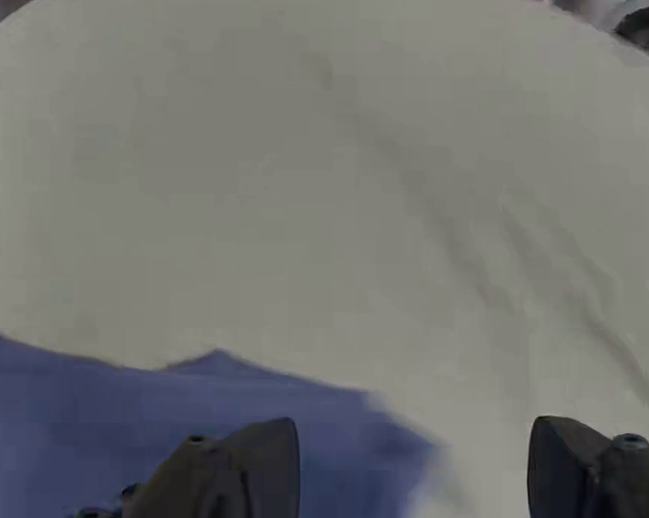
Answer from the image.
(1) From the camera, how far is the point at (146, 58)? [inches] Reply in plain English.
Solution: The range from the camera to the point at (146, 58) is 15.5 inches.
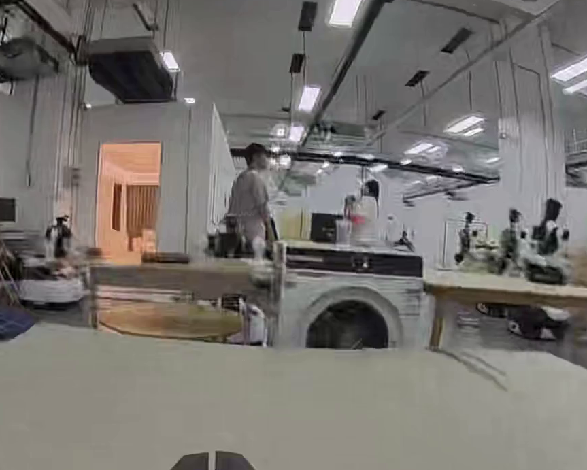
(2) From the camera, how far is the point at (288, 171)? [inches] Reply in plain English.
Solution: The range from the camera to the point at (288, 171) is 334.4 inches.
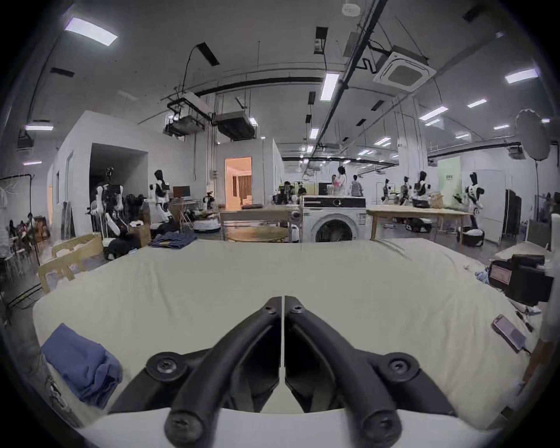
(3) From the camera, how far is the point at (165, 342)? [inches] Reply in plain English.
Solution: The range from the camera to the point at (165, 342) is 9.3 inches.
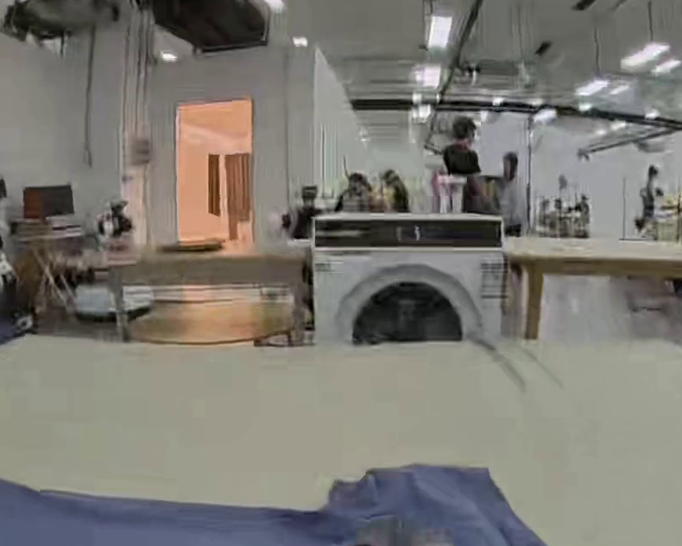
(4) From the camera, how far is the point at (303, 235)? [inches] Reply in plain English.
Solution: The range from the camera to the point at (303, 235) is 114.2 inches.
